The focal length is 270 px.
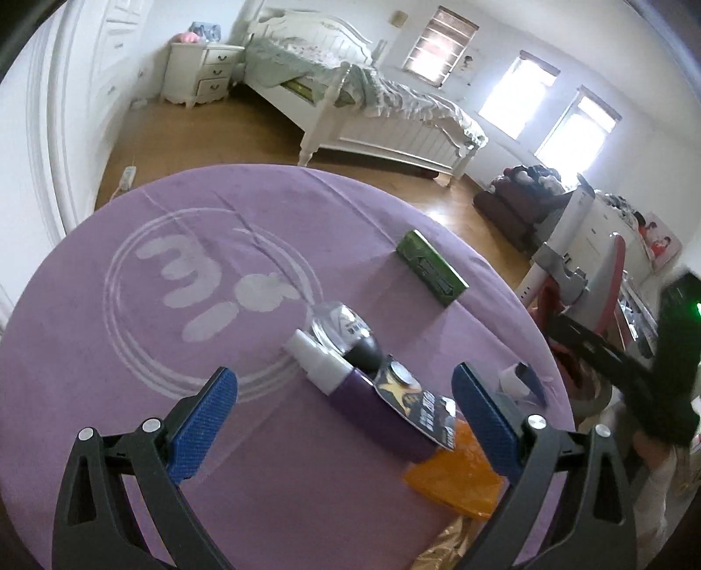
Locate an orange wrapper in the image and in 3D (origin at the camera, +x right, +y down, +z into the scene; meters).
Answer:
(460, 478), at (0.071, 0.112, 0.124)

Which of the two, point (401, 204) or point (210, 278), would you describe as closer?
point (210, 278)

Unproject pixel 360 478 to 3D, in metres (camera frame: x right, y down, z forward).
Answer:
(0.009, 0.104, 0.127)

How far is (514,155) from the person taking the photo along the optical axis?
2.661 meters

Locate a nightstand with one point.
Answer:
[202, 75]

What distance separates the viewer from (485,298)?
0.296 metres

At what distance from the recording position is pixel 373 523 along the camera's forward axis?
110 millimetres

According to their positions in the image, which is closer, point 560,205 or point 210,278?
point 210,278

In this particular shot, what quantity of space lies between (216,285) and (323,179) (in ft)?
0.638

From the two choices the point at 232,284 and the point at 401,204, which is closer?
the point at 232,284

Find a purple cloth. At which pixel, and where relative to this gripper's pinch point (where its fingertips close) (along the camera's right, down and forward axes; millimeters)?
(132, 351), offset (-116, -3, -19)

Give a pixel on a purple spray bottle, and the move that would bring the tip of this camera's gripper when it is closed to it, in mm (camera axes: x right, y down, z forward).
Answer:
[351, 395], offset (4, 20, 7)

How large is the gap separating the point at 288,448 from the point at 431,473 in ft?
0.286

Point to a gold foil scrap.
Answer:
[451,548]

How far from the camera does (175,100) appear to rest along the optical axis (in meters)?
1.545

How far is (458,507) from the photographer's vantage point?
117 mm

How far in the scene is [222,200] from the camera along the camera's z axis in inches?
8.22

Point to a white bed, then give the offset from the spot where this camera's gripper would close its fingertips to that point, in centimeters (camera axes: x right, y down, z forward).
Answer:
(373, 110), offset (17.0, -110.9, 118.8)

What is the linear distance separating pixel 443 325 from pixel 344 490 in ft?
0.553

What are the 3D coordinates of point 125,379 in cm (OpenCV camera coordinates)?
(-11.4, 4.5, 10.1)

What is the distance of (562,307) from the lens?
2.036 feet

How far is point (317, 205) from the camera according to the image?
0.262 meters

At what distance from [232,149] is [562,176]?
3.404m
